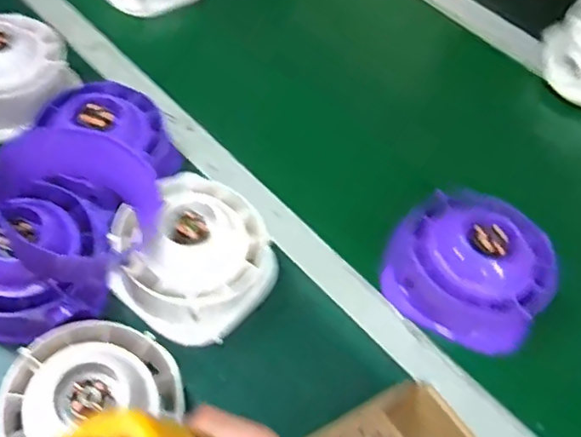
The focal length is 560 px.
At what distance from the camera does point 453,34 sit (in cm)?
96.9

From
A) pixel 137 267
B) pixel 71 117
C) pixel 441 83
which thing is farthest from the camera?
pixel 441 83

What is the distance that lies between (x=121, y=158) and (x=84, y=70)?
16.6cm

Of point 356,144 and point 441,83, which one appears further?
point 356,144

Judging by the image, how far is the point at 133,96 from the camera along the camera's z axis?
0.57 m

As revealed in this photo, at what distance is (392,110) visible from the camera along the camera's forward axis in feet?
3.48

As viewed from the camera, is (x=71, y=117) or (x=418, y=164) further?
(x=418, y=164)

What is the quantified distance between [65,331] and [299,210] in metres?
0.78

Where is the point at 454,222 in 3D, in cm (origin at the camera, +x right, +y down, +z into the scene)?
(14.2, 0.6, 53.4)

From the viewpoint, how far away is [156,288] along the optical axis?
443 mm

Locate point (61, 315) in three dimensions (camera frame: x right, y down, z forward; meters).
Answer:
(-0.184, 0.078, 0.423)

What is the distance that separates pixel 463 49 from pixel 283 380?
691 millimetres

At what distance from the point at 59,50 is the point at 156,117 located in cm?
13.7

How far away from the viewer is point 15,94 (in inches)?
21.84

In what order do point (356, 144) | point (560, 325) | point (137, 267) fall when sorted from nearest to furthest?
point (137, 267) < point (560, 325) < point (356, 144)

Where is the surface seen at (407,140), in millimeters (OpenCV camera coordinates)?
(196, -131, 1046)

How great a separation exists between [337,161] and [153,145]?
2.070ft

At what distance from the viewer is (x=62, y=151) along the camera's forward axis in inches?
18.59

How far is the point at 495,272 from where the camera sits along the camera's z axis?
522 mm

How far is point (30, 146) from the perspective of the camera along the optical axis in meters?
0.46

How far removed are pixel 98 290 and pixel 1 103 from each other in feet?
0.81

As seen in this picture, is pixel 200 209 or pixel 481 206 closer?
pixel 200 209

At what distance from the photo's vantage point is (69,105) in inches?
20.37
